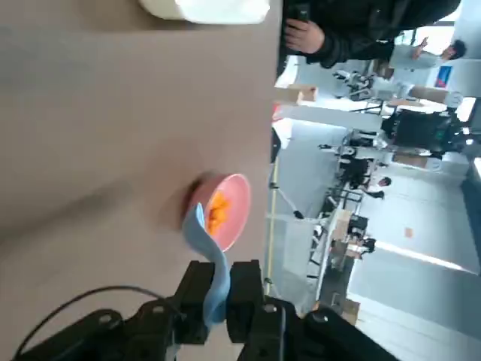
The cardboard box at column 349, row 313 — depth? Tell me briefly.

I'd estimate 3055mm.

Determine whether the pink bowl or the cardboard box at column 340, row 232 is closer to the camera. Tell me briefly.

I'd say the pink bowl.

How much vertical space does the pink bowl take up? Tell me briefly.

It's 55mm tall.

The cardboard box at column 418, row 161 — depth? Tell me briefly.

Close to 2004mm.

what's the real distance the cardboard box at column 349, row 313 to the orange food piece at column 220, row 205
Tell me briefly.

About 3102mm, straight-line.

